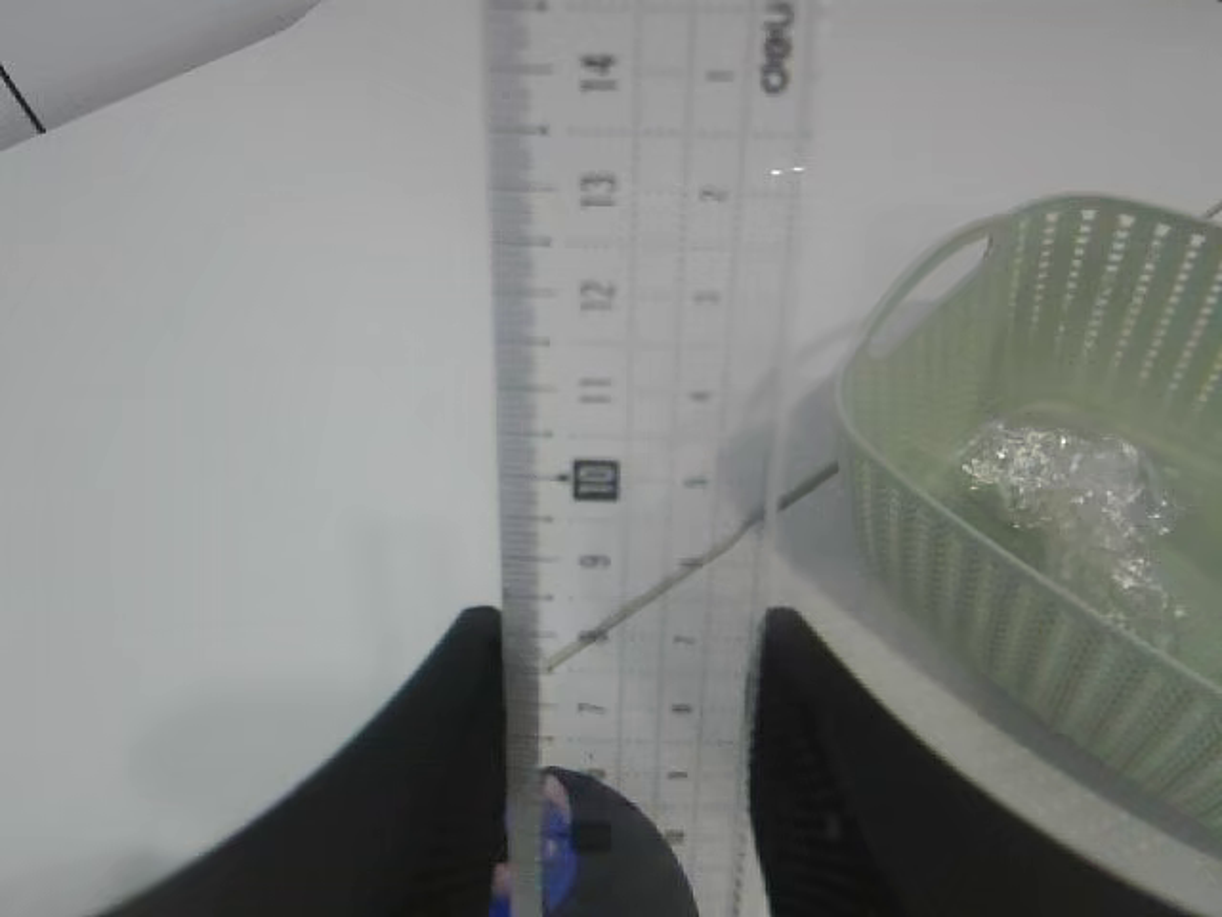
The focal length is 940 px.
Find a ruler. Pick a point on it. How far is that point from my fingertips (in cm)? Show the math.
Where the fingertips would meet: pixel (630, 674), depth ~ 12.0 cm
Ruler: pixel (652, 119), depth ~ 9.1 cm
Ahead = object depth - fingertip depth = 9.1 - 12.0 = -2.9 cm
Right of the fingertips ~ 0.2 cm
Down from the fingertips ~ -6.2 cm
Straight-line distance = sqrt(ahead**2 + right**2 + down**2) = sqrt((-2.9)**2 + 0.2**2 + (-6.2)**2) = 6.8 cm
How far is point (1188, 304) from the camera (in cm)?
33.5
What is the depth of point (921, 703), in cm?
31.9
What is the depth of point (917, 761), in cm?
8.3
